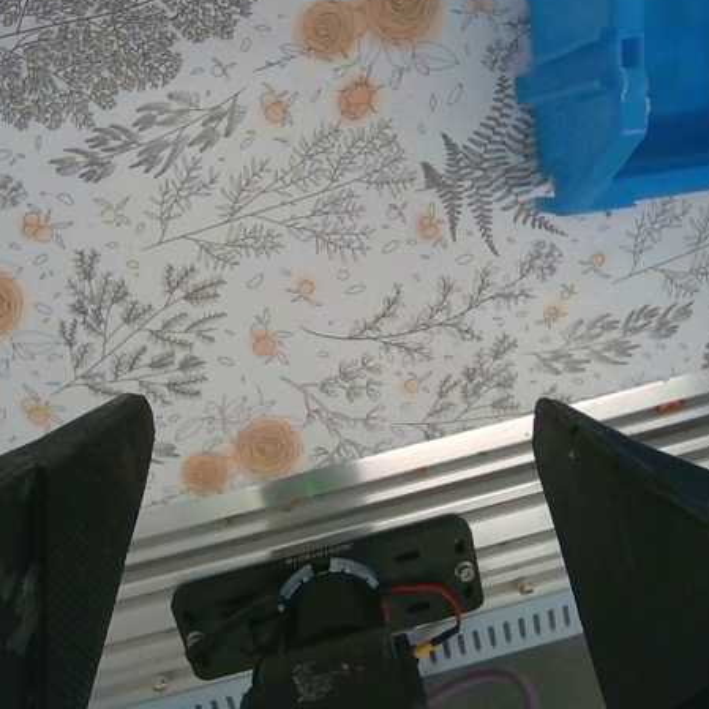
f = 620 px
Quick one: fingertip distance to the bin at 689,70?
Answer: about 13.1in
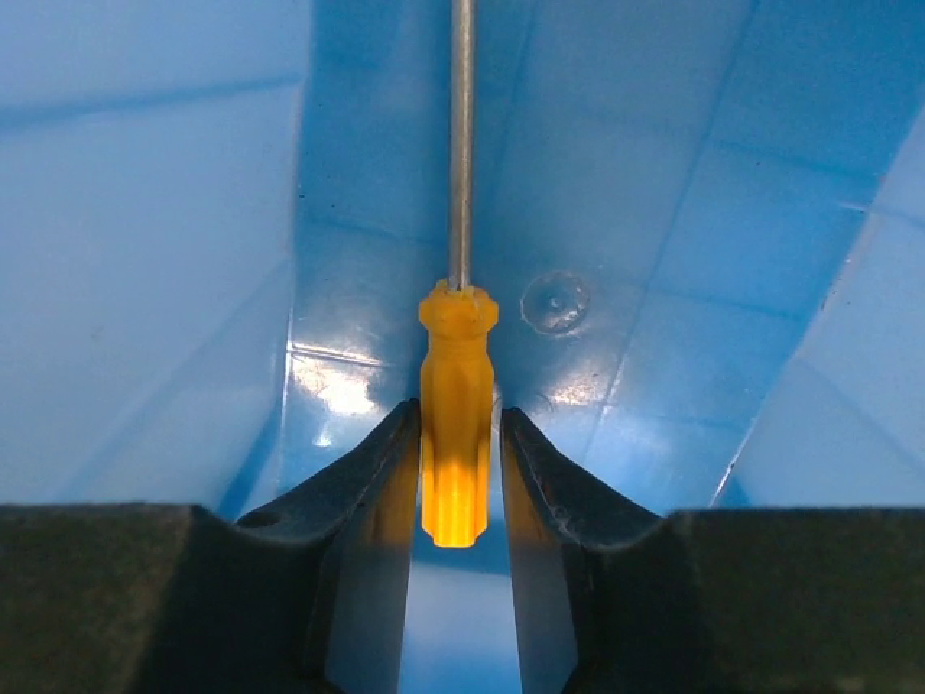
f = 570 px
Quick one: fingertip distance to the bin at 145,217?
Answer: about 3.5in
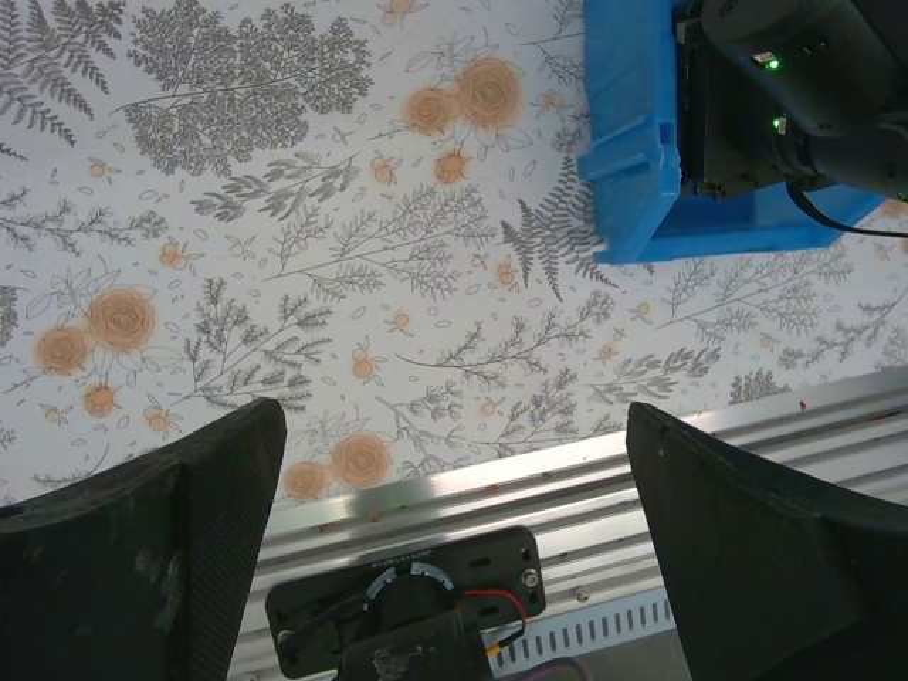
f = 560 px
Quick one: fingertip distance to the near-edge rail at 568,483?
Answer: about 11.9in
